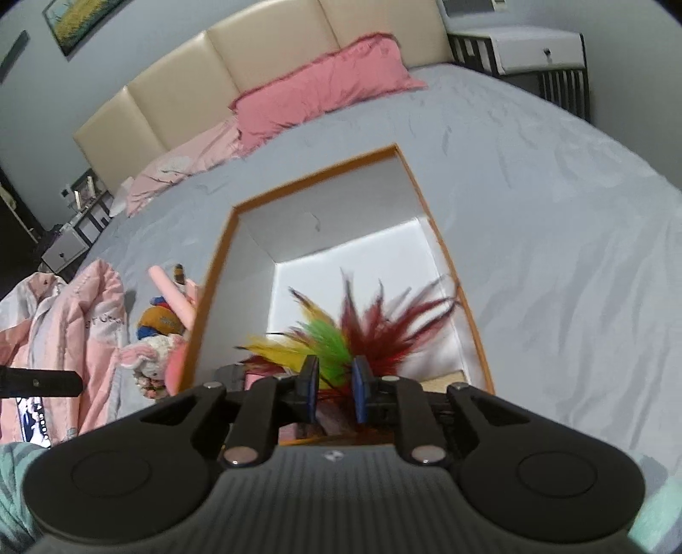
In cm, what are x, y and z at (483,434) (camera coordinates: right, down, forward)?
(3.4, 3.5, 6.3)

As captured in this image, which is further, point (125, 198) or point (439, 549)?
point (125, 198)

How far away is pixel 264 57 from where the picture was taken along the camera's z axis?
3.295 ft

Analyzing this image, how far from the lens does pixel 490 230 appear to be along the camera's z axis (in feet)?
1.165

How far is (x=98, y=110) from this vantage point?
1064 millimetres

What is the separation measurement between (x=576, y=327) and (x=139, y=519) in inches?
12.69

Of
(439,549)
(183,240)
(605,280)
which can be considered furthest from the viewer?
(183,240)

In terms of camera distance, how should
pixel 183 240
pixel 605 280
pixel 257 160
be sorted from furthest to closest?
pixel 257 160 → pixel 183 240 → pixel 605 280

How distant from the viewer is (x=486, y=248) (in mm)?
340

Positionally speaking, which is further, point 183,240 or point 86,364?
point 183,240

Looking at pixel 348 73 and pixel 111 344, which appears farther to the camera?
pixel 348 73

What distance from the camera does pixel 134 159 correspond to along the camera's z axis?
4.069 feet

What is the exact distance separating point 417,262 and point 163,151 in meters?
1.410

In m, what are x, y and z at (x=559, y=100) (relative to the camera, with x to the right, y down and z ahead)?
(0.964, -0.807, 0.953)

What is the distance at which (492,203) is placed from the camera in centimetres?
38.6

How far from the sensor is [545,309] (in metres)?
0.260

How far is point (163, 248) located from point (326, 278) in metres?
0.524

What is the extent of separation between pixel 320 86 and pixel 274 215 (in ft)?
2.700

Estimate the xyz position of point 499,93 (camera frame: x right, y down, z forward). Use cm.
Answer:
(42.5, -50.6, 64.6)

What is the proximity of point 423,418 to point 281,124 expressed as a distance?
3.557 feet

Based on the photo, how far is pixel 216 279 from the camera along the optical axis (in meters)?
0.311

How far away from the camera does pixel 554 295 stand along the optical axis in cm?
26.4

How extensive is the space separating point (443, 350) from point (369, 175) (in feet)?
0.681
